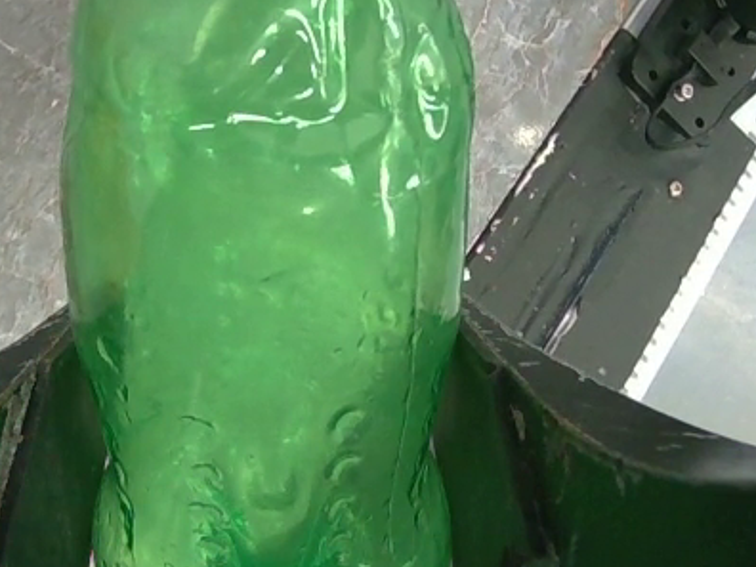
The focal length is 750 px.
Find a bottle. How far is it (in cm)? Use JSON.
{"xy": [270, 121], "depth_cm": 8.6}
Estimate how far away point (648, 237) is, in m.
0.409
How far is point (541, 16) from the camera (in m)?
0.402
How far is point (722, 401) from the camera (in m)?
0.416
